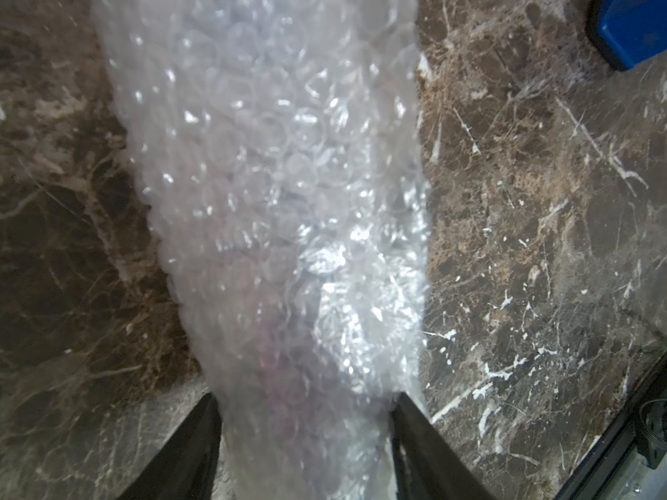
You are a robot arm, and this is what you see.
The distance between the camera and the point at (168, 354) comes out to 10.9 cm.
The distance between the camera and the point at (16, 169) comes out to 8.3 cm.
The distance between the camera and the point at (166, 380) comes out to 10.9 cm.
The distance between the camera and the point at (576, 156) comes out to 24.9 cm.
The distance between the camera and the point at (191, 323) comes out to 10.8 cm.
